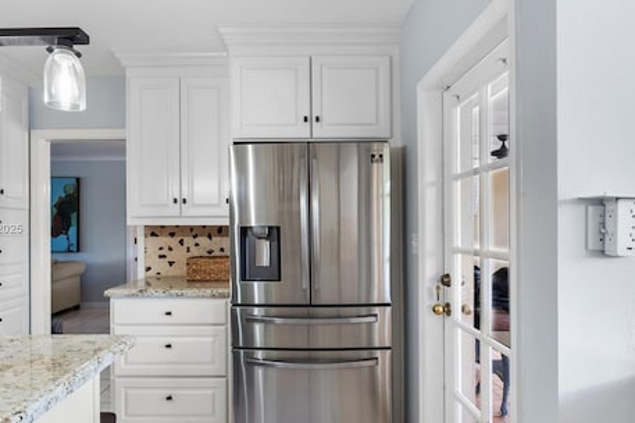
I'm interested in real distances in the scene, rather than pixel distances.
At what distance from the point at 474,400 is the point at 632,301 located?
95cm

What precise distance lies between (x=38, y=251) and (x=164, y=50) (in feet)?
5.64

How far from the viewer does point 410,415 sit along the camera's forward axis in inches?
105

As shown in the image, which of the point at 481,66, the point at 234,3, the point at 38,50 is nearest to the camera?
the point at 481,66

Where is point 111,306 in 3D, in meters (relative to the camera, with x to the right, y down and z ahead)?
(-1.19, 0.55, 2.84)

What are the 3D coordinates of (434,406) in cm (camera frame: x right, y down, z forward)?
(54, 90, 235)

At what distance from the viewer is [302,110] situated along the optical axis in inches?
113

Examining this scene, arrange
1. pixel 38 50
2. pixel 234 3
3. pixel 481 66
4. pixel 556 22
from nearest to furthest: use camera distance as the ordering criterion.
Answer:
pixel 556 22 → pixel 481 66 → pixel 234 3 → pixel 38 50

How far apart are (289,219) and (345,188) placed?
1.07 feet

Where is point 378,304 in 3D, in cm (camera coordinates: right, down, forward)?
(31, 48, 262)

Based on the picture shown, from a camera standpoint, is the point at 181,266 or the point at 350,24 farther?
the point at 181,266

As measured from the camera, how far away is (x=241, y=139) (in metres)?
2.84

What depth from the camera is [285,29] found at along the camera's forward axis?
2786mm

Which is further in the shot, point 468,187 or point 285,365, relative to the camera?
point 285,365

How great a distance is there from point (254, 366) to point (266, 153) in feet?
3.64

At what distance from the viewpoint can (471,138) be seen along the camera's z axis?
2118 mm

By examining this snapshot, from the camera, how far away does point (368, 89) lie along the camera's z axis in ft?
9.45

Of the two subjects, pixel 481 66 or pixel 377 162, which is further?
pixel 377 162

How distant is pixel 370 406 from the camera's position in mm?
2606

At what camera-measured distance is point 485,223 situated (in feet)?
6.40

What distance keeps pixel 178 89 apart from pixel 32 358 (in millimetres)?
2195

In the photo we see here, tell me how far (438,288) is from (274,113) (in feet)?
4.29

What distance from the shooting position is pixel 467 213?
2136 mm
